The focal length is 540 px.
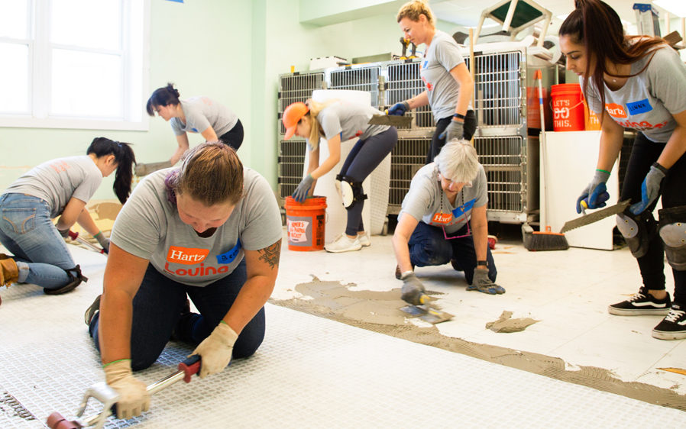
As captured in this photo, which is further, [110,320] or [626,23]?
[626,23]

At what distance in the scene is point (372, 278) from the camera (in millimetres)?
2838

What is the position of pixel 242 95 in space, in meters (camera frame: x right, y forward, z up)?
(-0.96, 5.15, 1.13)

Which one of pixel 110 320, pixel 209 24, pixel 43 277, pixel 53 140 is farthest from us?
pixel 209 24

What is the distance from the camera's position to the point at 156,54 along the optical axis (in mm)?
4527

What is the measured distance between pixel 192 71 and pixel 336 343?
3.65m

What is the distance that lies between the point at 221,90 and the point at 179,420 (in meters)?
4.12

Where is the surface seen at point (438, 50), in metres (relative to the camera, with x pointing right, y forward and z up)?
(0.52, 2.94, 0.89)

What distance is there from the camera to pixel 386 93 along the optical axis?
176 inches

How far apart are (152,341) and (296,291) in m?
1.08

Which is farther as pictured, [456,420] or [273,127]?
[273,127]

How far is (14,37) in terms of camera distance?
4008 mm

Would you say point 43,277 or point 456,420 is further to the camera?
point 43,277

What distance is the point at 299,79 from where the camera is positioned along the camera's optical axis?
500 centimetres

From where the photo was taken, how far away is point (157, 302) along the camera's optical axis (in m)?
1.53

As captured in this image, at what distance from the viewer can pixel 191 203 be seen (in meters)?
1.16

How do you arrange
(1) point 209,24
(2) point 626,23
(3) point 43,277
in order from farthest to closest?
1. (2) point 626,23
2. (1) point 209,24
3. (3) point 43,277

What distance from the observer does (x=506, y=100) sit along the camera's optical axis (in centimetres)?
390

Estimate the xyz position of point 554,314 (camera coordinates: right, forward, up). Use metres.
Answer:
(0.85, 2.15, -0.40)

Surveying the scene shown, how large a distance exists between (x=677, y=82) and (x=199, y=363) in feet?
5.42

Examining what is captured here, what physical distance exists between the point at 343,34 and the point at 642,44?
4477 millimetres

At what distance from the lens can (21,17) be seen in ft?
13.2

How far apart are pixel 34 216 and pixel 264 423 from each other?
1742mm
